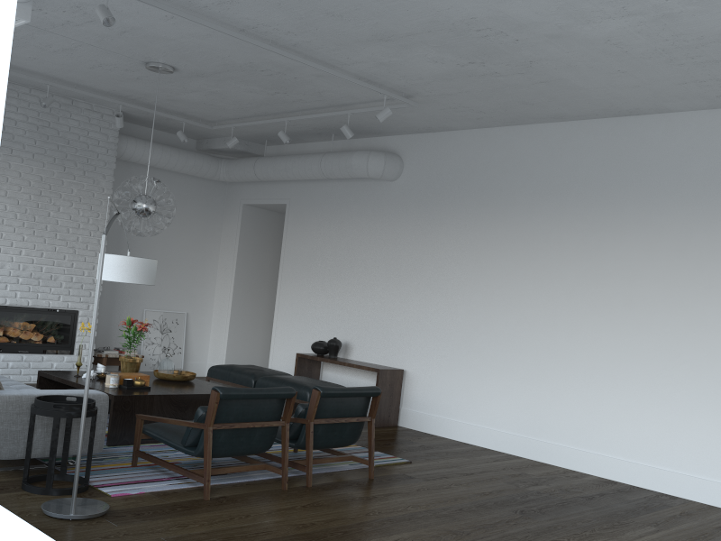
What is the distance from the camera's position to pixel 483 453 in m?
7.53

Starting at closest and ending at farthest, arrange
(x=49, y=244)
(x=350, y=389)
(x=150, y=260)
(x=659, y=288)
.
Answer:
(x=350, y=389) < (x=150, y=260) < (x=659, y=288) < (x=49, y=244)

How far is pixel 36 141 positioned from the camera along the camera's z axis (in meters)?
8.91

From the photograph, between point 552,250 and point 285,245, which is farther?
point 285,245

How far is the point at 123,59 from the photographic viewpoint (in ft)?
23.9

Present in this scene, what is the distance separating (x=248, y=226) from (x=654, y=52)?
684 cm

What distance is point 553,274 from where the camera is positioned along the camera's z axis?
7.49 m

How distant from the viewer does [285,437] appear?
17.8 ft

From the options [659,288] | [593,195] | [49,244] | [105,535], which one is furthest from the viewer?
[49,244]

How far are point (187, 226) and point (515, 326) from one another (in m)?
5.17

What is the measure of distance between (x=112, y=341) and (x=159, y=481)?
5367mm

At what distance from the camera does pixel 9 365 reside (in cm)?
883

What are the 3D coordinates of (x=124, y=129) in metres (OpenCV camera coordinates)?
(-2.97, -1.78, 10.26)

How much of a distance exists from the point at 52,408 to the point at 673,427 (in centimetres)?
478

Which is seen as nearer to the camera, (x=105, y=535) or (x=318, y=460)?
(x=105, y=535)

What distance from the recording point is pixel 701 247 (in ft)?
21.4

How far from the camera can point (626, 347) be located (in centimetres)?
689

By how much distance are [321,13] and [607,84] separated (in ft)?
7.74

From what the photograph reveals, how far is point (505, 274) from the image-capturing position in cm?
789

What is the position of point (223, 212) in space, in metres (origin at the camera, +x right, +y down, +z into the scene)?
(-1.93, -0.82, 11.36)

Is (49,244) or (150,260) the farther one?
(49,244)

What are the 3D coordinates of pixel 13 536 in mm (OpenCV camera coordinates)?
(-957, 735, 2234)

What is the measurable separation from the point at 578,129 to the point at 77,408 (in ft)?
16.6
